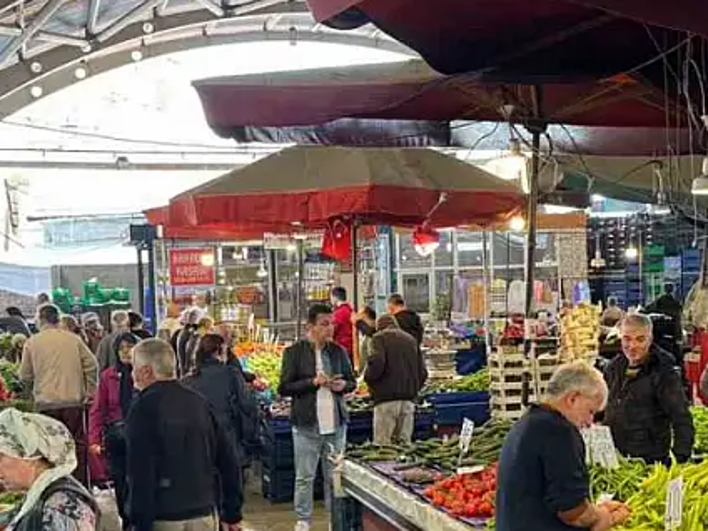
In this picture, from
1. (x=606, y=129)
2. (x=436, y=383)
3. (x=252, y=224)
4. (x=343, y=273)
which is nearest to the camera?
(x=606, y=129)

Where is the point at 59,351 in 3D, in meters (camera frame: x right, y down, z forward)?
(-2.78, 0.82, 10.40)

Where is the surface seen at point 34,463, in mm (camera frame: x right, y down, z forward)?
(-1166, 722, 3983)

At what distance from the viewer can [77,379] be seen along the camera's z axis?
10.4 m

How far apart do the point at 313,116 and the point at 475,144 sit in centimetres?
173

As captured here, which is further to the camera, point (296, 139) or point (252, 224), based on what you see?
point (252, 224)

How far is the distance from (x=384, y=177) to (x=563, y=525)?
6.10 metres

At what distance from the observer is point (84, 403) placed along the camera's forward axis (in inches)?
415

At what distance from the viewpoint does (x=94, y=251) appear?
137ft

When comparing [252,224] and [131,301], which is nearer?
[252,224]

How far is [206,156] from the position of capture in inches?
1582

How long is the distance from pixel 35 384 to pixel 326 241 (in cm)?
333

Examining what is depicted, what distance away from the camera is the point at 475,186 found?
1043cm

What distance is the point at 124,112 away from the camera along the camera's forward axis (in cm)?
4020

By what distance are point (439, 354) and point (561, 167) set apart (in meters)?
5.69

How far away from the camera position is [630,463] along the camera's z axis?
20.1ft

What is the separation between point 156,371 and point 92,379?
5215 mm

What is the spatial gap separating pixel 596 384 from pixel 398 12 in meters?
1.75

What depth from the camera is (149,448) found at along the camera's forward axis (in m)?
5.70

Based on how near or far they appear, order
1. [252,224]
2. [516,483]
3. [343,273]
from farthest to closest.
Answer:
[343,273] → [252,224] → [516,483]

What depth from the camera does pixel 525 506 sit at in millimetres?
4251

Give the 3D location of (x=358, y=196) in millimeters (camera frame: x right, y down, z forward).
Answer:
(35, -595, 9735)

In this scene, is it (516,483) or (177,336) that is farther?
(177,336)
